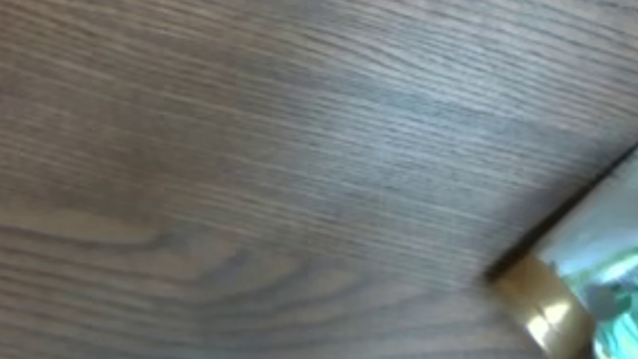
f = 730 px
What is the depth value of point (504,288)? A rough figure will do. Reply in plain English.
Measured from the camera, point (504,288) is 33 cm away.
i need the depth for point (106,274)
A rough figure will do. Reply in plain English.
The camera is separated from point (106,274) by 36 cm.
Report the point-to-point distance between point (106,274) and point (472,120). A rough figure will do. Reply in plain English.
A straight line from point (106,274) to point (472,120) would be 19 cm long.
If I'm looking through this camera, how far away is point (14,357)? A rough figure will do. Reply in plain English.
From the viewpoint of this photo, point (14,357) is 36 cm away.
